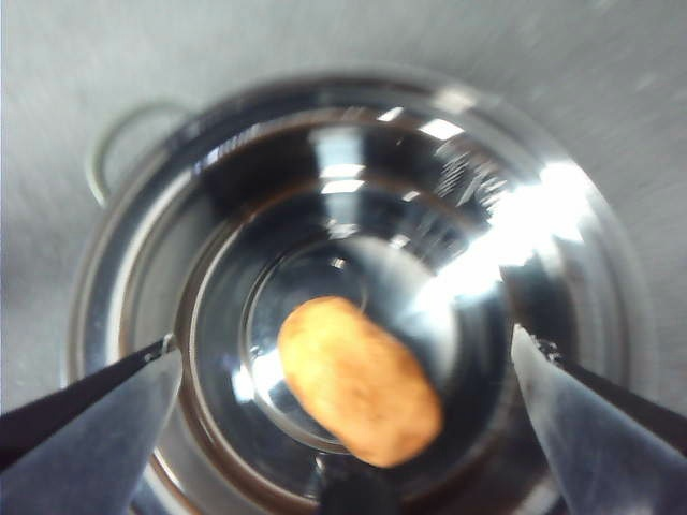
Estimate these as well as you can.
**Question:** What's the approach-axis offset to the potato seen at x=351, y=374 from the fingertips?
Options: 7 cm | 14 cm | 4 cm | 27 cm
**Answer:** 7 cm

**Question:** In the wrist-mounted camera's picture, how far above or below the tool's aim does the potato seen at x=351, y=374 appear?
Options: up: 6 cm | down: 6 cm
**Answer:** down: 6 cm

